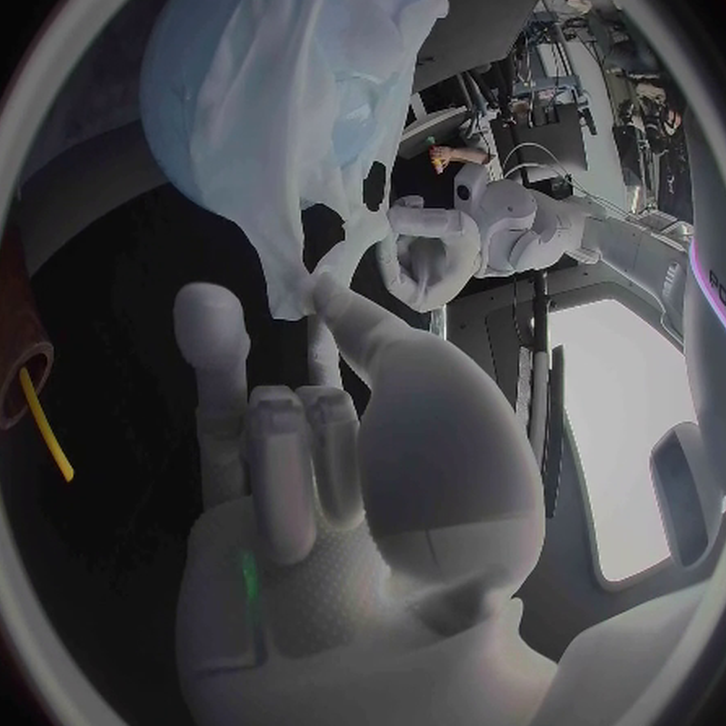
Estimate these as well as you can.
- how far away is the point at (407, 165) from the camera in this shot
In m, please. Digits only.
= 1.917
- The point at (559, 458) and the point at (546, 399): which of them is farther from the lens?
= point at (546, 399)
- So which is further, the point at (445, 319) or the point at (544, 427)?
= point at (445, 319)
